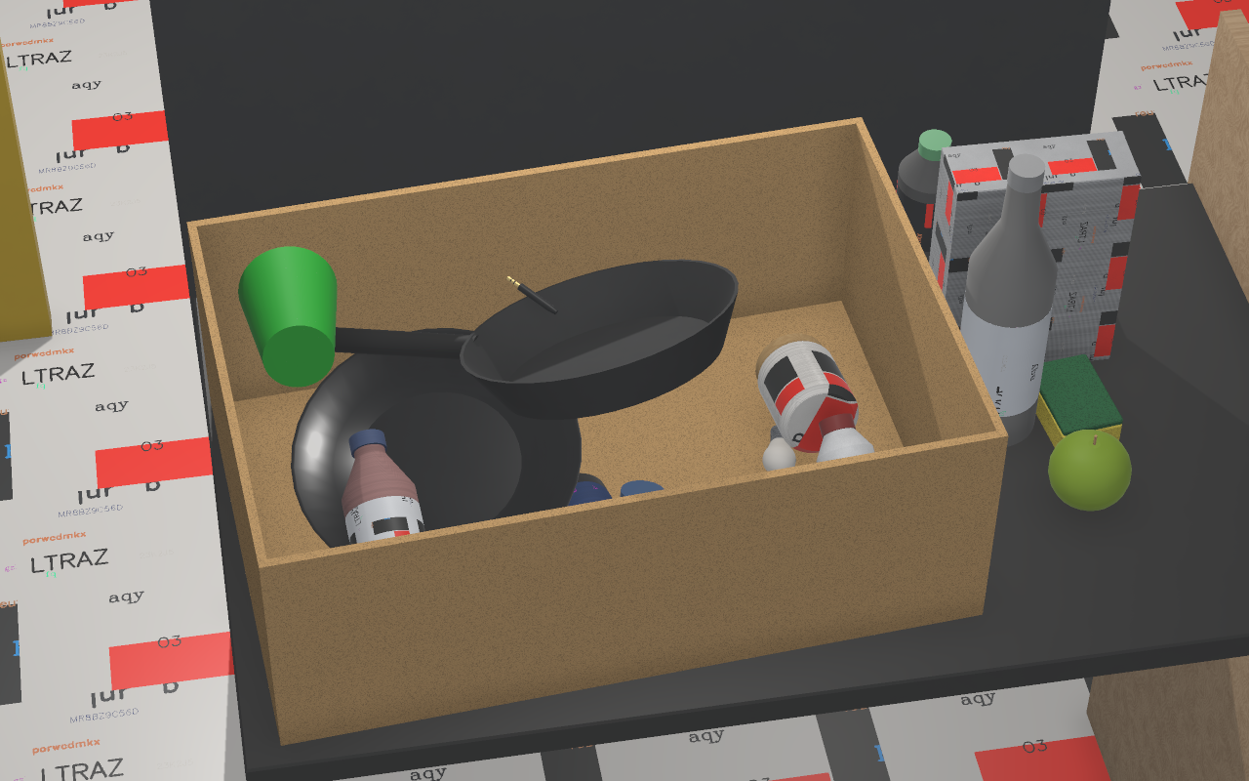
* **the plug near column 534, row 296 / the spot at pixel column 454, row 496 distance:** 19 centimeters
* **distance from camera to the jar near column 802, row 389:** 256 centimeters
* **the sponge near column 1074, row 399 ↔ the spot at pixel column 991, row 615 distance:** 24 centimeters
